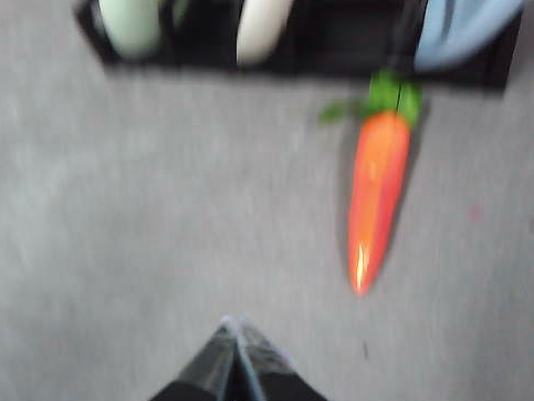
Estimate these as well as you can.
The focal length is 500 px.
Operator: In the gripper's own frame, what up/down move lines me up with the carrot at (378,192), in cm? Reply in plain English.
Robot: The gripper's vertical error to the carrot at (378,192), expressed in its own frame, is 2.7 centimetres down.
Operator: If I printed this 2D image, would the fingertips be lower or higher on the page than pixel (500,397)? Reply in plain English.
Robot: The fingertips are higher in the 2D image.
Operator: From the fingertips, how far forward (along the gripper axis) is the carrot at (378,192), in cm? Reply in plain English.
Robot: Along the gripper's pointing direction, the carrot at (378,192) lies ahead of the fingertips by 23.3 centimetres.
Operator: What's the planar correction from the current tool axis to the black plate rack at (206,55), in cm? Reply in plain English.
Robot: Relative to where the gripper currently aims, the black plate rack at (206,55) lies 2.9 centimetres to the left and 6.2 centimetres up.
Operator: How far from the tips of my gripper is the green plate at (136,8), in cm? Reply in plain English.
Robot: The distance separating the green plate at (136,8) from the fingertips is 38.1 centimetres.
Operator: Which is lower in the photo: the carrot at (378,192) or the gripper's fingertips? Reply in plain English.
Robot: The gripper's fingertips are lower in the photo.
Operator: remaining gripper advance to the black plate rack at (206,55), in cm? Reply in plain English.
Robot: Ignoring sideways offset, the black plate rack at (206,55) is ahead of the fingertips along the approach axis by 41.0 centimetres.
